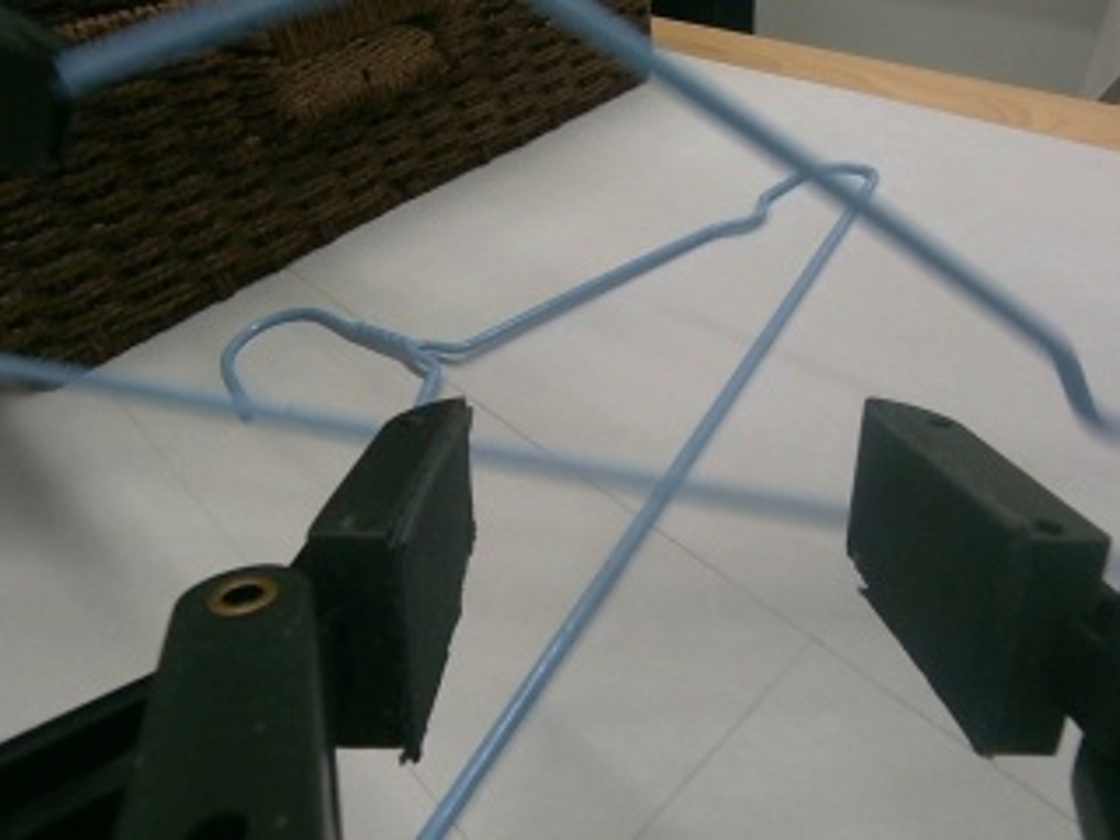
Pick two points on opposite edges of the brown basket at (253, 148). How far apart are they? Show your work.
Actual size ≈ 8.7 cm
Opposite edges: (218, 54), (298, 252)
Apparent size = √((298 - 218)² + (252 - 54)²) = 214 px
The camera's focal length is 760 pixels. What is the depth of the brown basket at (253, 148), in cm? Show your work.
Distance = focal length × actual size / apparent size = 760 × 8.7 / 214 = 30.9 cm
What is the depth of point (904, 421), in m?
0.09
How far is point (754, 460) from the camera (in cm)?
23.9
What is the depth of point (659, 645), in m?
0.20
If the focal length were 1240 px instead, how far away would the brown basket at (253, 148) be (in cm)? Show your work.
Distance = focal length × actual size / apparent size = 1240 × 8.7 / 214 = 50.4 cm
